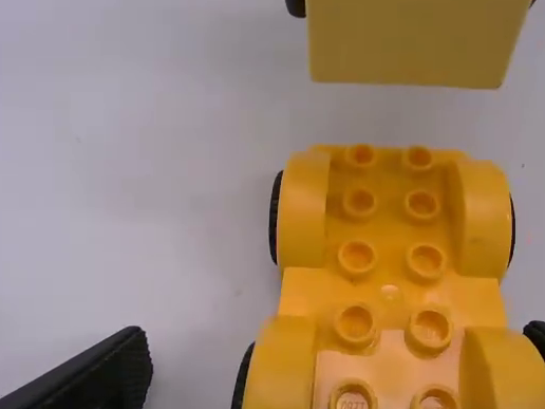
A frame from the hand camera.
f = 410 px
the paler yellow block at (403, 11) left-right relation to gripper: right
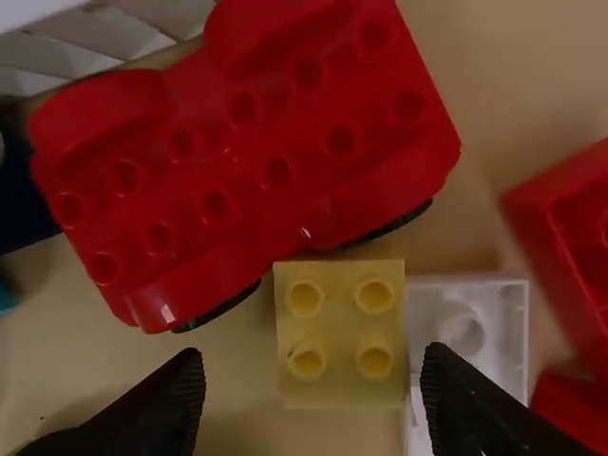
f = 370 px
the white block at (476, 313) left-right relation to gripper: right
